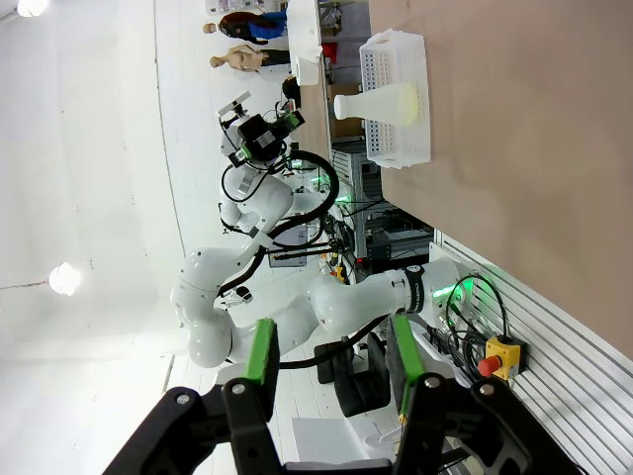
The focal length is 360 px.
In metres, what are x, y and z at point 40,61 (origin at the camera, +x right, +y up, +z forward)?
(-3.575, 2.323, 3.172)

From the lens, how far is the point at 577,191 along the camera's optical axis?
0.345 metres

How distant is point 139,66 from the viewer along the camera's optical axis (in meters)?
3.588

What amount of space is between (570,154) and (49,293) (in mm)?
5486

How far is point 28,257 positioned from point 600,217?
217.55 inches

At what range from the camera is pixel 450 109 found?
1.951 ft

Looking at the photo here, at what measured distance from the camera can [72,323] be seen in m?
3.824

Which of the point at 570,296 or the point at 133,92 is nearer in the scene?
the point at 570,296

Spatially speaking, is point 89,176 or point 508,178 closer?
point 508,178

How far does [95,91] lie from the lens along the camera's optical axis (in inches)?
138.84

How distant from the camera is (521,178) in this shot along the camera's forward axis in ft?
1.465

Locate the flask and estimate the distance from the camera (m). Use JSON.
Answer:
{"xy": [381, 103], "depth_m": 0.681}

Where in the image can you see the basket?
(398,148)

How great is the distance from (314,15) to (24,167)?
14.095ft

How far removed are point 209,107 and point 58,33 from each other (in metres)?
2.425

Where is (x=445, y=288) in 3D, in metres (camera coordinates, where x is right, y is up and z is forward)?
(0.319, -0.115, 0.860)

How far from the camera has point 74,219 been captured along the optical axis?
3.860 meters

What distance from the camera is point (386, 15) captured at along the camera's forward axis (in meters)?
0.759
